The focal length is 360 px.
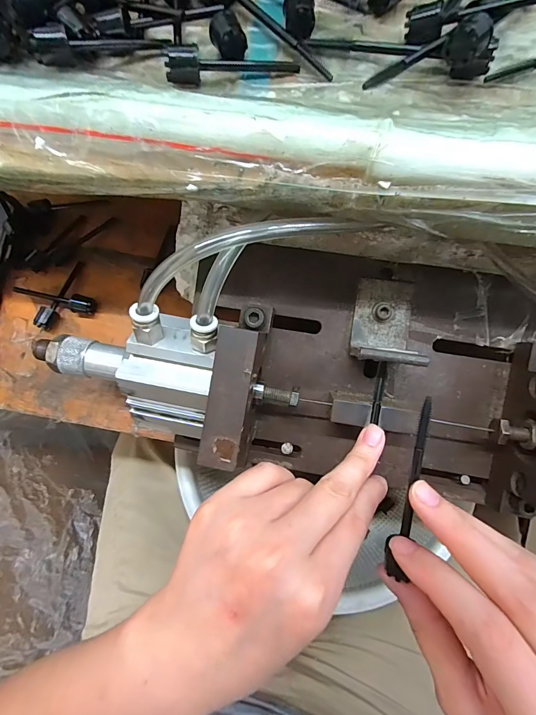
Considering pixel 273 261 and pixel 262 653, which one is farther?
pixel 273 261

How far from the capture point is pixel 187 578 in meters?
0.159

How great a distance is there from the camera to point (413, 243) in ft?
0.807

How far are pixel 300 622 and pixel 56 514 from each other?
0.520 m

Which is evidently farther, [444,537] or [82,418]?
[82,418]

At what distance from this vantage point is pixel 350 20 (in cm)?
18.8

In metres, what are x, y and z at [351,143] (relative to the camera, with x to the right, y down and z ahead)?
(0.034, -0.087, 0.146)

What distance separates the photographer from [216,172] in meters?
0.163

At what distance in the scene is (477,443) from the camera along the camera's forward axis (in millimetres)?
233

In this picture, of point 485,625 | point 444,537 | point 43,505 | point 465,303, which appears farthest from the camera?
point 43,505

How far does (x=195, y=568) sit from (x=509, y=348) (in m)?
0.221

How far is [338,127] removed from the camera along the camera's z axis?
14.5 centimetres

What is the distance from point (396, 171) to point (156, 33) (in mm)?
151

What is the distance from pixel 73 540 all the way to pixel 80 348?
47.0cm

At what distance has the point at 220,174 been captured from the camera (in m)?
0.163

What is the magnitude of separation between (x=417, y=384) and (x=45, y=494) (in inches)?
21.17

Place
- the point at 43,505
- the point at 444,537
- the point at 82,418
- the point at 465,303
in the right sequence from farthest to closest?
the point at 43,505 → the point at 82,418 → the point at 465,303 → the point at 444,537

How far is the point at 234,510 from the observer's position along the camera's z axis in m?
0.161

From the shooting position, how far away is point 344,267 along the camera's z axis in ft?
0.786

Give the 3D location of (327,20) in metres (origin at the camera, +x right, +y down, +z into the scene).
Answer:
(0.031, -0.175, 0.187)

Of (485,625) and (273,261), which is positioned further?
(273,261)

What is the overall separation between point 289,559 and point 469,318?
0.594 ft

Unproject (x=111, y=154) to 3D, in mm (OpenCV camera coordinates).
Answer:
(-71, -93, 165)
